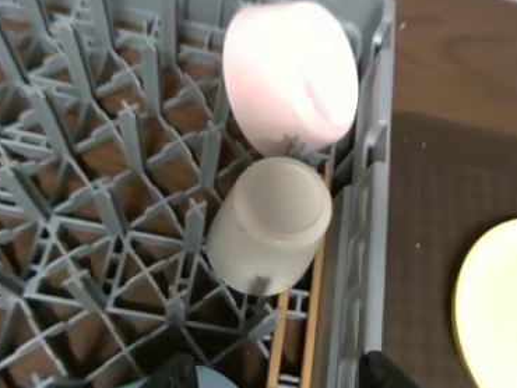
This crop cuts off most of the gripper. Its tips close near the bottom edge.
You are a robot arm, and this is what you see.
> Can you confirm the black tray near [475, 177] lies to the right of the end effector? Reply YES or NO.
YES
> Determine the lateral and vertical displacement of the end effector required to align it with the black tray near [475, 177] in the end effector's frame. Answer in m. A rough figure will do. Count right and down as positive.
0.19, 0.08
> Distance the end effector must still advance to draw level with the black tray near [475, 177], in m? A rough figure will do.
0.32
